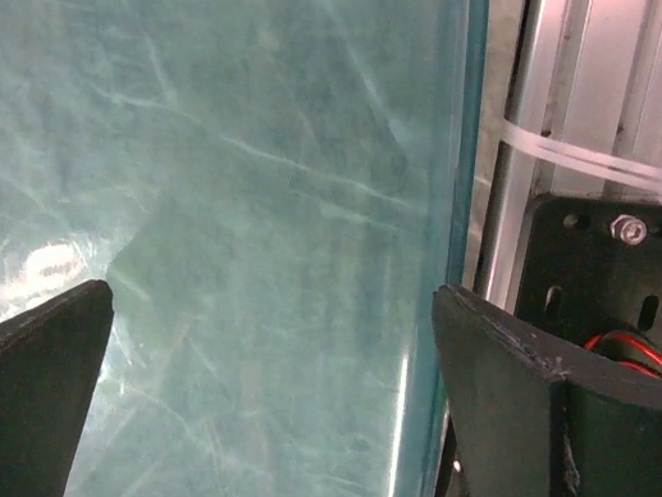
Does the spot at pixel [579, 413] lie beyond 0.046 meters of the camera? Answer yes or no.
Yes.
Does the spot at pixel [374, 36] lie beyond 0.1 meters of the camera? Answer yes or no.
Yes.
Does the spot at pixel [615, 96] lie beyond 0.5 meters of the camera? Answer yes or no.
No.
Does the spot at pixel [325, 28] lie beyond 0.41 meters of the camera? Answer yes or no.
No.
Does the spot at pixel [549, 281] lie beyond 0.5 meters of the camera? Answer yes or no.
No.
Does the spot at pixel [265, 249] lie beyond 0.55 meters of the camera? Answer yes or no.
No.
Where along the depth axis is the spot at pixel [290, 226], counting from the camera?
0.232 meters.
